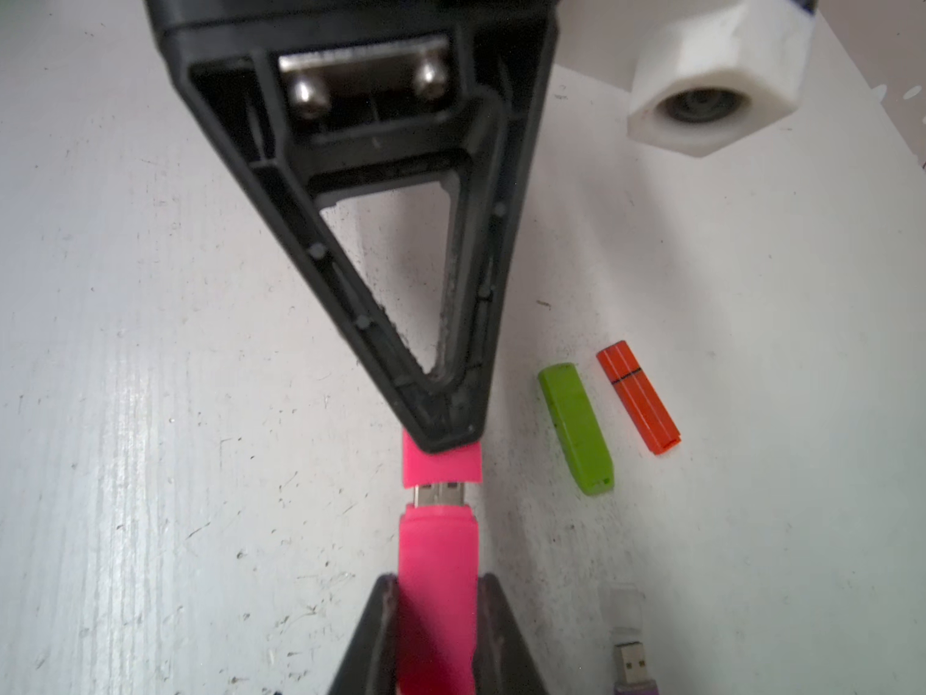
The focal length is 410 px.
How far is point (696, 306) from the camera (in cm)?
25.1
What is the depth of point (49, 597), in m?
0.138
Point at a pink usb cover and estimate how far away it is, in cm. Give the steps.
Pixel: (457, 466)
Opposite edges: (402, 459), (481, 459)
Size in pixels = 481 - 402 = 79 px
Real size ≈ 1.8 cm
Depth = focal length × real size / size in pixels = 410 × 1.8 / 79 = 9.3 cm
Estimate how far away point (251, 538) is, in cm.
15.7
